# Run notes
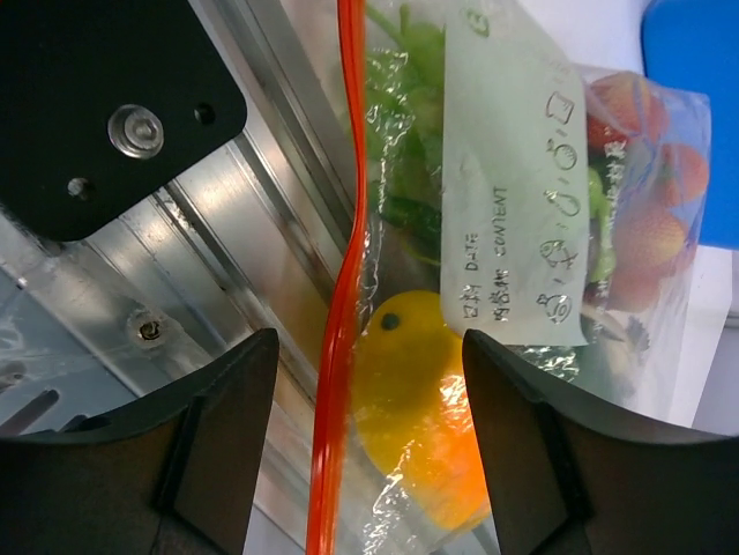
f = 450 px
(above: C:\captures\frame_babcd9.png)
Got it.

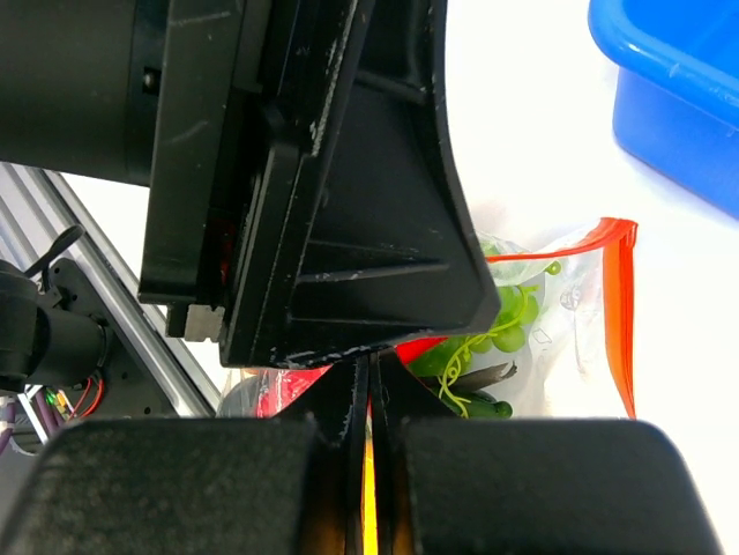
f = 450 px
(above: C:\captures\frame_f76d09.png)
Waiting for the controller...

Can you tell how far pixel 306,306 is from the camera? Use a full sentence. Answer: The estimated depth of pixel 306,306 from the camera is 10.0 centimetres.
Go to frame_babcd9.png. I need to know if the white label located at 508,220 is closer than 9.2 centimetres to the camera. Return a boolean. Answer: false
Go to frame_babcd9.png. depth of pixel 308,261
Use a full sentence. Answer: Pixel 308,261 has a depth from the camera of 17.4 centimetres.
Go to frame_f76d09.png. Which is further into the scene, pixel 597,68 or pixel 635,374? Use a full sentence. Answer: Of pixel 597,68 and pixel 635,374, the one sitting further away is pixel 597,68.
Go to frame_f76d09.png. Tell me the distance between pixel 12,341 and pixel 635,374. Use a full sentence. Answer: The 3D distance between pixel 12,341 and pixel 635,374 comes to 41.0 centimetres.
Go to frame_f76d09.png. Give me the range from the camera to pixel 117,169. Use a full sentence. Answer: From where the picture was taken, pixel 117,169 is about 9.1 centimetres away.
